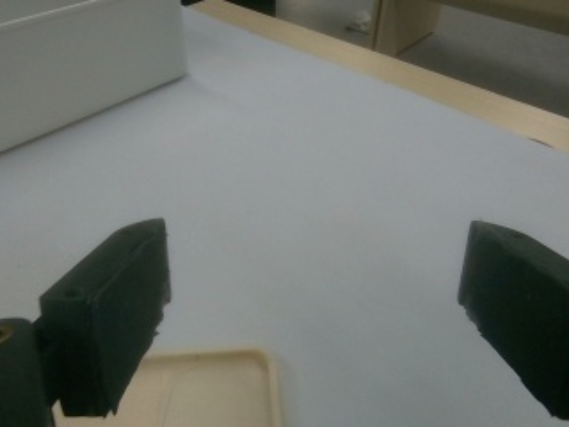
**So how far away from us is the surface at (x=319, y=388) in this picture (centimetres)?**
About 19.4 centimetres.

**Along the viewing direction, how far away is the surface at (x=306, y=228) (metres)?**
About 0.266 metres.

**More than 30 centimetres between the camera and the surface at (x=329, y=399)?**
No.

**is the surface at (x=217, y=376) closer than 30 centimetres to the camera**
Yes.

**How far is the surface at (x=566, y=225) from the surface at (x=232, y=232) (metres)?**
About 0.228 metres.

